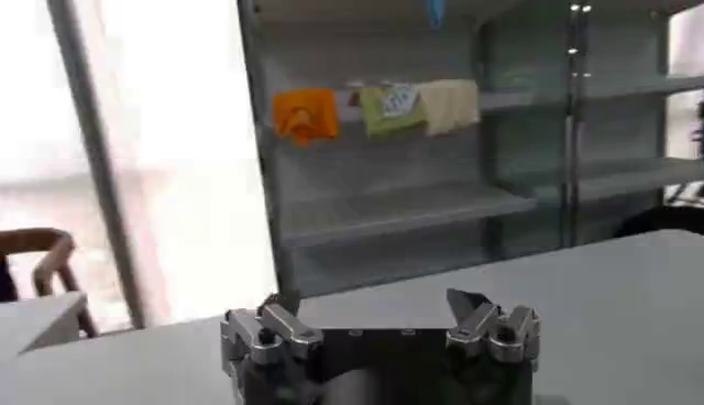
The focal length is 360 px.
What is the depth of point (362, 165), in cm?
149.7
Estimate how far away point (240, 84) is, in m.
1.511
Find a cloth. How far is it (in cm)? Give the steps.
Position in the image: (306, 121)
Edges: (274, 121), (336, 112)
Apparent size = √((336 - 274)² + (121 - 112)²) = 63 px
Real size ≈ 18.0 cm
Depth = focal length × real size / apparent size = 360 × 18.0 / 63 = 102.9 cm
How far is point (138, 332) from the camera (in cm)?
53.3
